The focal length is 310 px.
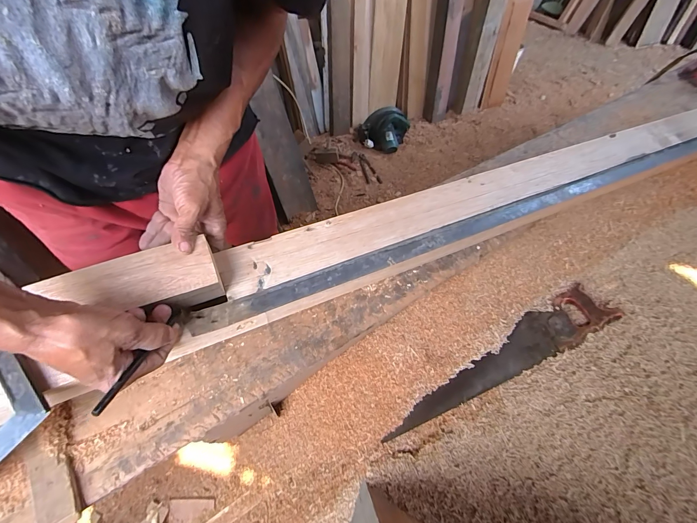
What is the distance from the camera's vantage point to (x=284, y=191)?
1211 millimetres

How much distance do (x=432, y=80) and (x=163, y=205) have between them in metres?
1.717

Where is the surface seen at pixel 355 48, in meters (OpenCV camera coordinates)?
(0.034, -1.050, 1.533)

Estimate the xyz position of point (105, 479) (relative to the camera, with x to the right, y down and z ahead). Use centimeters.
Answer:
(-27.0, 24.2, 34.4)

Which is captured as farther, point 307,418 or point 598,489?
point 307,418

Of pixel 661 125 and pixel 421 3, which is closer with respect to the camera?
pixel 661 125

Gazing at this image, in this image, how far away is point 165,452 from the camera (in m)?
0.364

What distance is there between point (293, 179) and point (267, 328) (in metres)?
0.862

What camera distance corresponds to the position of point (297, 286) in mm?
433

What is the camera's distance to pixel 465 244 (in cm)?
54.3

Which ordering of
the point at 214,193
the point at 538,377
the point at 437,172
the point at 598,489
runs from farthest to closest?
the point at 437,172 → the point at 538,377 → the point at 598,489 → the point at 214,193

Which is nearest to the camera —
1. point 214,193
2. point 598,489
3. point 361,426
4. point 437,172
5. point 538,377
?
point 214,193

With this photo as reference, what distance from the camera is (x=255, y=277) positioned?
423 mm

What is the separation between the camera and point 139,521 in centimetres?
67.7

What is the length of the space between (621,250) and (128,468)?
3.354 ft

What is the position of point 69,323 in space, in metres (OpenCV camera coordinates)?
(-0.237, 0.053, 0.264)

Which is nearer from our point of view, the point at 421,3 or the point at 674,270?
the point at 674,270

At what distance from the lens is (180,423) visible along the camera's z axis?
0.380 m

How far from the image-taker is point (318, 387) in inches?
27.13

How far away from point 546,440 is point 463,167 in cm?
134.9

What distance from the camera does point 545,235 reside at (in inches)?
28.24

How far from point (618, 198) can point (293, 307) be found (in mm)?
825

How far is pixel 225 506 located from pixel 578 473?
69.5cm
